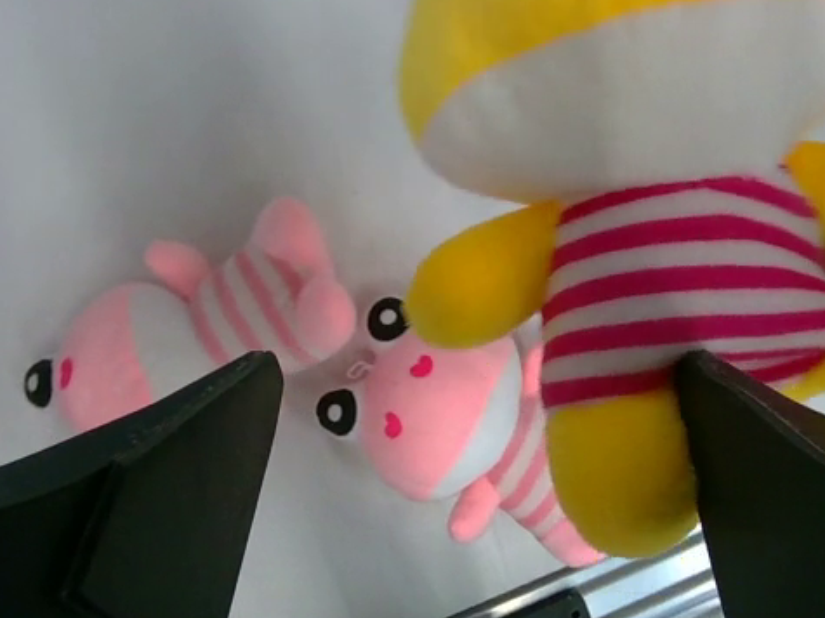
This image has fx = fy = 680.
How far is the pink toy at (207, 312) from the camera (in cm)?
39.3
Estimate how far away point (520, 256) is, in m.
0.161
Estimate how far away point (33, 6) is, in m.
0.418
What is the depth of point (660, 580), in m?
0.502
